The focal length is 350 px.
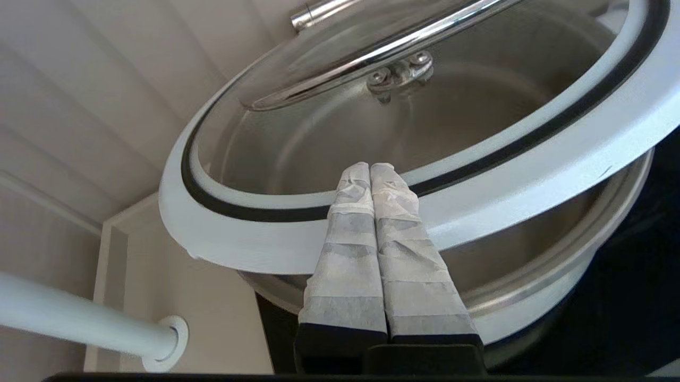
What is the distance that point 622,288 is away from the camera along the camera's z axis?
24.7cm

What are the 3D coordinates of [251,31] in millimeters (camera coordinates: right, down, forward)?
(-102, -188, 394)

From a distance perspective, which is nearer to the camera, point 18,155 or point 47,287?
point 47,287

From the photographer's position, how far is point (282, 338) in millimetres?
321

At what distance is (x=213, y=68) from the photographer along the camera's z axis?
16.12 inches

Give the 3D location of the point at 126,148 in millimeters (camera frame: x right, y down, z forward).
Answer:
(-270, -60, 436)

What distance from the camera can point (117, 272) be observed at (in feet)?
1.44

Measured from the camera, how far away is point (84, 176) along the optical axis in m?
0.44

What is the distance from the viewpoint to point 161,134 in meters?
0.44

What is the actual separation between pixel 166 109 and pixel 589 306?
0.47 meters

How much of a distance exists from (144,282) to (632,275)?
0.49 metres

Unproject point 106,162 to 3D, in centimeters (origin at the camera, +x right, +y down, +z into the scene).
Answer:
(-29.8, -4.3, 44.0)

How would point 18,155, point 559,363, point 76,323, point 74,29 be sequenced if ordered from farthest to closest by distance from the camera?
point 18,155, point 74,29, point 76,323, point 559,363

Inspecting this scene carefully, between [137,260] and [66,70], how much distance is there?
0.23 meters

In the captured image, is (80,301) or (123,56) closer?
(80,301)

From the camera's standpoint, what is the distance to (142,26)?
0.35 m

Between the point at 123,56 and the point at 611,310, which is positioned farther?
the point at 123,56

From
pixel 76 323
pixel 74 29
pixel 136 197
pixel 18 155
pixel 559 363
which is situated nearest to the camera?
pixel 559 363

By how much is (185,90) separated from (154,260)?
0.710ft

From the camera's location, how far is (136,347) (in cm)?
33.1

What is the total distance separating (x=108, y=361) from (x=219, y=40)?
1.211 ft

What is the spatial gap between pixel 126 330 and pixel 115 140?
0.769 ft

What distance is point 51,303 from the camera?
26.4 cm
